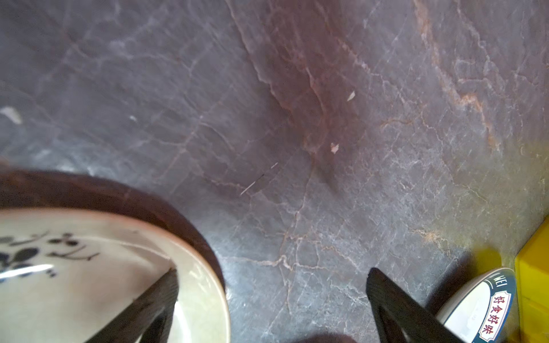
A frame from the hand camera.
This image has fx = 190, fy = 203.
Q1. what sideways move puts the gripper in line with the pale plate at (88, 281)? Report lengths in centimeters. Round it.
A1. Approximately 8cm to the left.

